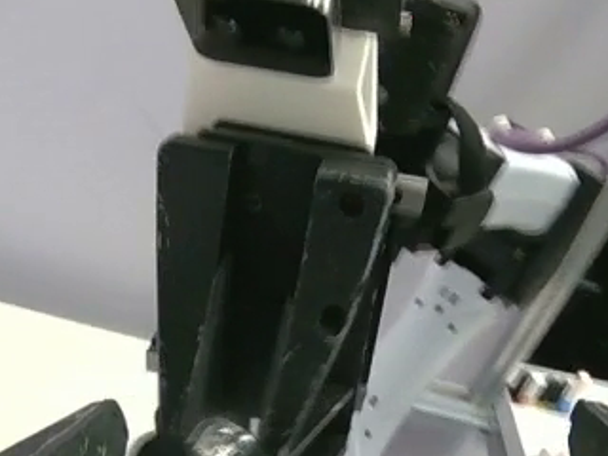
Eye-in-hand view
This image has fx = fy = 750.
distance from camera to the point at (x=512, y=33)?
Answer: 72.2 cm
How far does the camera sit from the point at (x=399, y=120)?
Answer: 29.5 cm
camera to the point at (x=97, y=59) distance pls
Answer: 76.2 cm
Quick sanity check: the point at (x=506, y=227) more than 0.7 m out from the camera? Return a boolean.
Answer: false
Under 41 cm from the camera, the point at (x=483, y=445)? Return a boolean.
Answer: false
